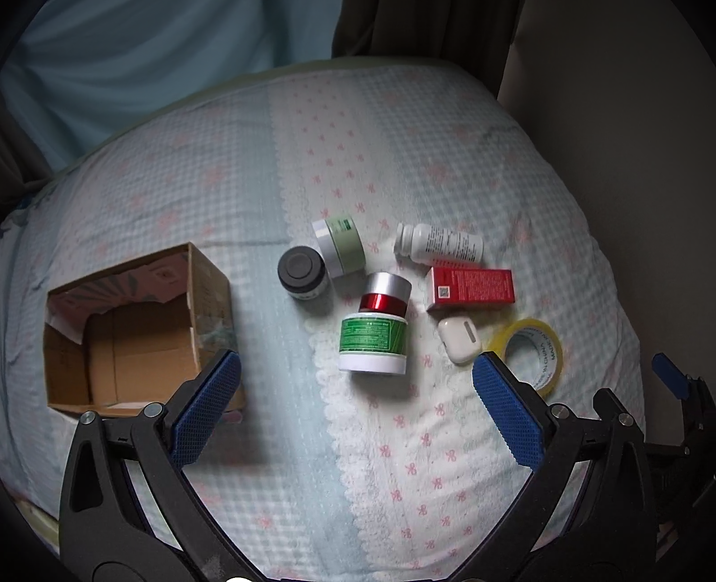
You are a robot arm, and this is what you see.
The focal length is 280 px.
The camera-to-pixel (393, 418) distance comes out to 27 centimetres.
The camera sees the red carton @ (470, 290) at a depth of 29 centimetres.
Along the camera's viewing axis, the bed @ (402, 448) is 26 centimetres out.
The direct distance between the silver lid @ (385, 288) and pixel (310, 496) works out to 25 centimetres.
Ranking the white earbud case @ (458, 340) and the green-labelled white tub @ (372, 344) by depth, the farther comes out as the white earbud case.
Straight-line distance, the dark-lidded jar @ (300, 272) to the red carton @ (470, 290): 19 centimetres.
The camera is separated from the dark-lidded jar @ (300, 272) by 29 centimetres.
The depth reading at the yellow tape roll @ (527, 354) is 29 centimetres.
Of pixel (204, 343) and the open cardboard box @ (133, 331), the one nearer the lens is pixel (204, 343).
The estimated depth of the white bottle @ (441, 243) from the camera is 30 centimetres.
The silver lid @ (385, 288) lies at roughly 28 centimetres from the camera.
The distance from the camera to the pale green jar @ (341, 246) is 28 centimetres.
